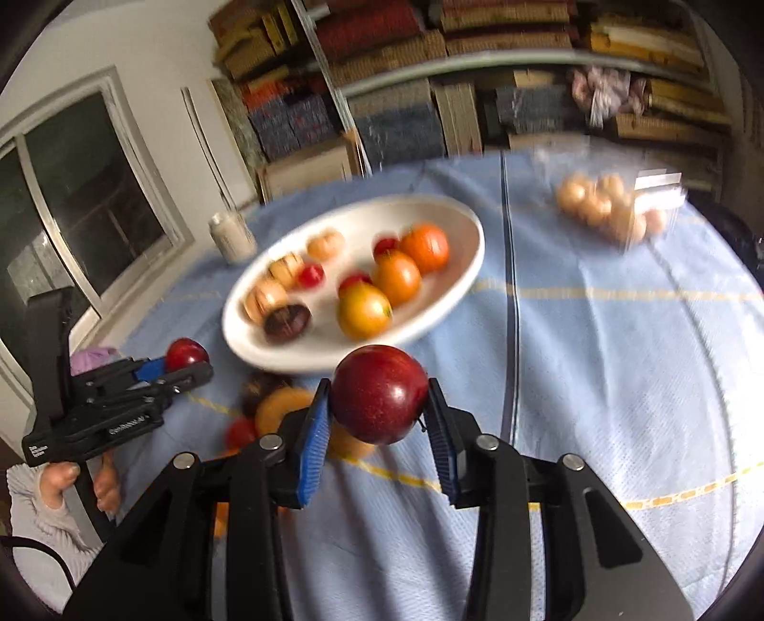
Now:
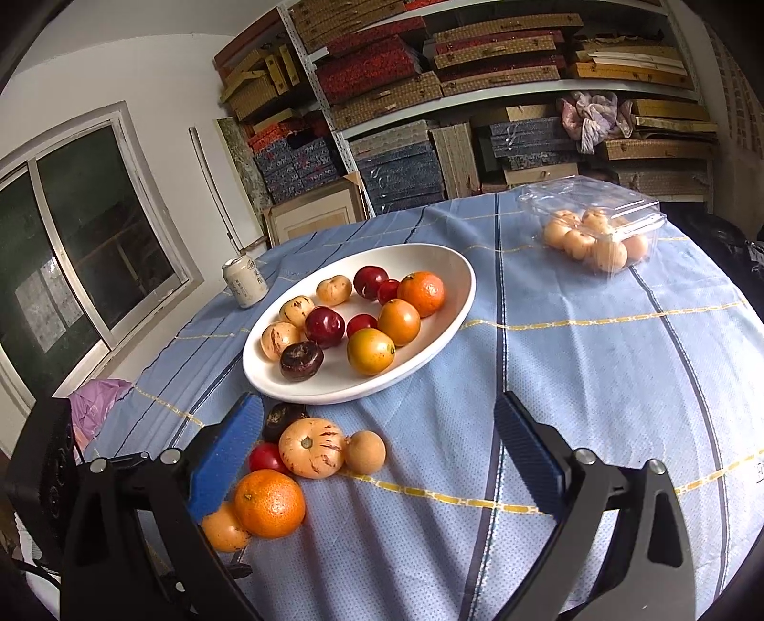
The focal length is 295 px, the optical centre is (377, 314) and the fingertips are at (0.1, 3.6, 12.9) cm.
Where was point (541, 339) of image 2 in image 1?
[556, 310]
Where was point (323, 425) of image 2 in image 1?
[307, 397]
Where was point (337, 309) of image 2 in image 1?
[328, 266]
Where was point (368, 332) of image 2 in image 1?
[361, 292]
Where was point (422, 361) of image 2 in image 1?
[422, 326]
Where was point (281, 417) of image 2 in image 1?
[262, 388]
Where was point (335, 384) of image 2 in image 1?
[322, 349]
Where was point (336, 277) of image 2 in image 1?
[328, 232]
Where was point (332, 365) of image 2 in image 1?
[320, 328]
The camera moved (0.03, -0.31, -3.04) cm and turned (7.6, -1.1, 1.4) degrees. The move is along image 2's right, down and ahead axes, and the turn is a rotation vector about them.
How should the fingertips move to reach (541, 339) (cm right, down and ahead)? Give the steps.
Same point in image 1: (556, 310)
Lens distortion: too large to triangulate
Depth by eye ≈ 21.3 cm
Right of the camera ≈ 13.4 cm
Down from the camera ≈ 2.0 cm
From the fingertips = (right, down, depth) - fingertips = (13.4, 2.0, 21.3) - (0.1, 3.6, 12.9) = (13.3, -1.6, 8.4) cm
Between the fingers? no
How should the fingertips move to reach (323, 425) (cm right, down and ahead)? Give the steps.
Same point in image 1: (307, 397)
Lens distortion: too large to triangulate
Depth by eye ≈ 18.5 cm
Right of the camera ≈ -3.6 cm
Down from the camera ≈ 7.4 cm
From the fingertips = (right, down, depth) - fingertips = (-3.6, 7.4, 18.5) - (0.1, 3.6, 12.9) = (-3.7, 3.8, 5.6) cm
Between the fingers? no
